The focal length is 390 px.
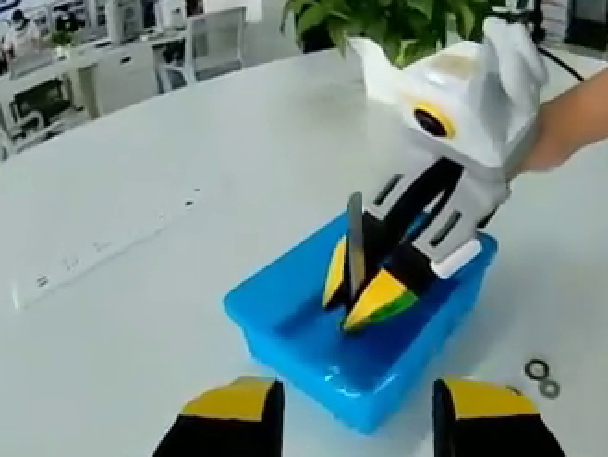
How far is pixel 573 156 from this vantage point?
470 mm

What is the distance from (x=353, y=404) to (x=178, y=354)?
0.498 ft

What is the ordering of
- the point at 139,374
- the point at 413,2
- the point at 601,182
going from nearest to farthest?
the point at 139,374, the point at 601,182, the point at 413,2

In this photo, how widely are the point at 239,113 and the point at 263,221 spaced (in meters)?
0.40

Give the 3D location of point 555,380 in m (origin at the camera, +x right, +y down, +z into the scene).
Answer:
(0.166, 0.107, 0.211)

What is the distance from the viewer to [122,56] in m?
2.20

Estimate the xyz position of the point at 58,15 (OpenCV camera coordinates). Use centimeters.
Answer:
(-368.4, -292.9, 419.8)

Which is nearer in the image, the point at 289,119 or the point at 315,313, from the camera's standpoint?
the point at 315,313

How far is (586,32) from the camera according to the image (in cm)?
401.0

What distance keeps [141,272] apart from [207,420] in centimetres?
30.3

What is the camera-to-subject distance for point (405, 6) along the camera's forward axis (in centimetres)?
53.9

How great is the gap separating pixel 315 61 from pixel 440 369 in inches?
42.25

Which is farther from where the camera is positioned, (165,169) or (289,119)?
(289,119)

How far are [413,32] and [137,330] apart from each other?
573mm

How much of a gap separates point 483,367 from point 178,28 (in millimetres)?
3160

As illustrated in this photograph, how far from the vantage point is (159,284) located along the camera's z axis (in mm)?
343

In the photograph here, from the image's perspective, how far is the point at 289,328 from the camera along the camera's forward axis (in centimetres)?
28.5

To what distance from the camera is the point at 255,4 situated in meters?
2.82

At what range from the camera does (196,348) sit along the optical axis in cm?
27.9

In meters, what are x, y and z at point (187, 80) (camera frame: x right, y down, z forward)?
(-0.767, -0.927, 2.301)

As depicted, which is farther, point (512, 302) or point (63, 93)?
point (63, 93)

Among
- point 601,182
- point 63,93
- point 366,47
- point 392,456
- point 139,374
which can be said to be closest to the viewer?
point 392,456

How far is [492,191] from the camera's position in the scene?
20.5cm
